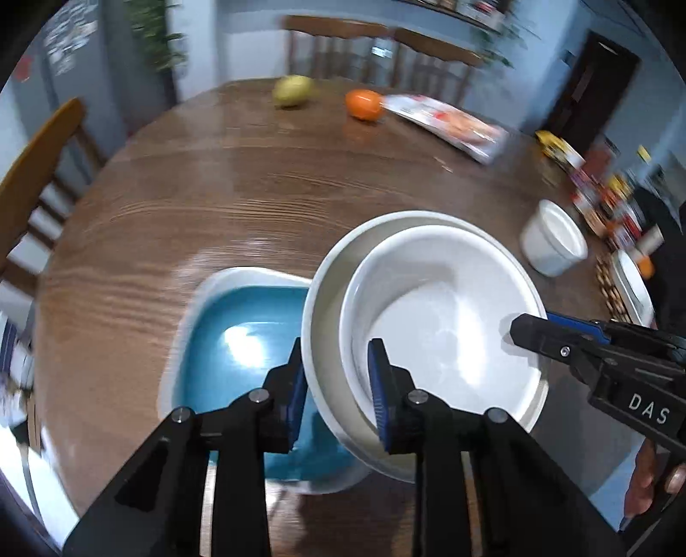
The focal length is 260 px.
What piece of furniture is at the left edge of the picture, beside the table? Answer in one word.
Chair
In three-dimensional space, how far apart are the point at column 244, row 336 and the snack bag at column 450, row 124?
42.2cm
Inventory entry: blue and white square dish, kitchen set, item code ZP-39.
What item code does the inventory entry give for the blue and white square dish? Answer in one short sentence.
The item code is ZP-39.
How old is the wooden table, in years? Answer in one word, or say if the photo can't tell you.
Unknown
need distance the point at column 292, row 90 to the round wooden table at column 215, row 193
23.9cm
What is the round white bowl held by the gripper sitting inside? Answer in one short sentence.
It is sitting inside a larger off-white bowl.
